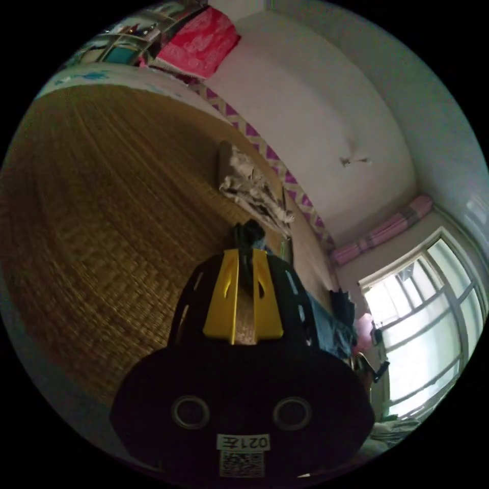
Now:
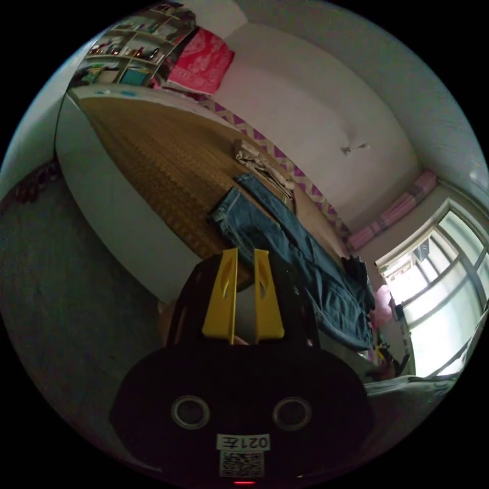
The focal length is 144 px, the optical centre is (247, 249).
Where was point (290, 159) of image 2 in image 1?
[284, 163]
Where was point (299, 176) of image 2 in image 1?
[291, 183]
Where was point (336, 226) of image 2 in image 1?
[322, 239]
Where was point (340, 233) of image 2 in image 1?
[325, 245]
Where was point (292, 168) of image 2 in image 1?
[284, 173]
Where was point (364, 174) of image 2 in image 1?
[359, 189]
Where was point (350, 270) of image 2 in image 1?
[337, 306]
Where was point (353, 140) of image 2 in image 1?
[355, 153]
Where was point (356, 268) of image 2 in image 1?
[344, 305]
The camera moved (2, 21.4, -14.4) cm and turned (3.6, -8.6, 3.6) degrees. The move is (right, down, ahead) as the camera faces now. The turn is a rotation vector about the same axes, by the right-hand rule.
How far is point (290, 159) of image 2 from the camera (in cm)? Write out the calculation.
In image 1: (284, 163)
Lens distortion: too large to triangulate
Depth ≈ 150.1 cm
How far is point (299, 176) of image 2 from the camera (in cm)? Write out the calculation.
In image 1: (291, 183)
Lens distortion: too large to triangulate
Depth ≈ 158.6 cm
